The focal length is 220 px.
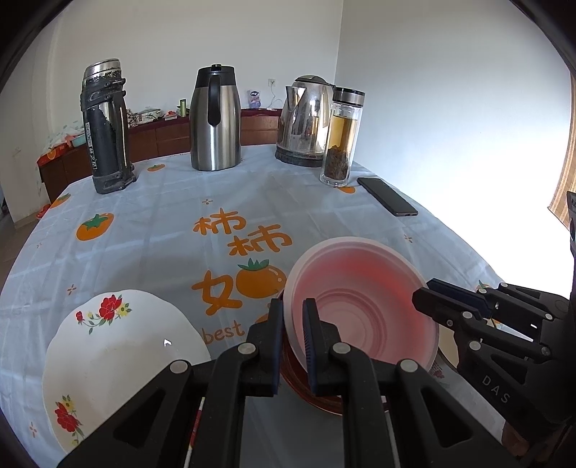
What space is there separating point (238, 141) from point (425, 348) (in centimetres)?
54.6

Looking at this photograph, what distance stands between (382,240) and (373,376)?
0.30 meters

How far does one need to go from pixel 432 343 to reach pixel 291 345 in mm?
97

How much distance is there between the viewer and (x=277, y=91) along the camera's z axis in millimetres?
2058

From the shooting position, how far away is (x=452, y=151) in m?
1.12

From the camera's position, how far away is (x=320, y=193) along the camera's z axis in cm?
42.6

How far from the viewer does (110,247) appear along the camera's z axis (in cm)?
25.7

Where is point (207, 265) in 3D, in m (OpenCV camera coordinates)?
(-0.101, 0.021, 0.255)

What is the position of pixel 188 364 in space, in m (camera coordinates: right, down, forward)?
(-0.037, 0.043, 0.067)

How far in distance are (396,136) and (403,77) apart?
567mm

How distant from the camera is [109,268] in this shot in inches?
8.90

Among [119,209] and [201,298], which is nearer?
[201,298]

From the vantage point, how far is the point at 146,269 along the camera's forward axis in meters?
0.24

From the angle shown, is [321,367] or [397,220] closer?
[321,367]

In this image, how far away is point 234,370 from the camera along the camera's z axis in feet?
0.21

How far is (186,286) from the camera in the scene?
0.23m

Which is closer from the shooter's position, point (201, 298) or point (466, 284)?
point (201, 298)

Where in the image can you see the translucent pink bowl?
(360,306)

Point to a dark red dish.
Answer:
(306, 389)

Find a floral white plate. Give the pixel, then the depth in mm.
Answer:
(119, 360), 140 mm

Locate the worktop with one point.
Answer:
(162, 252)
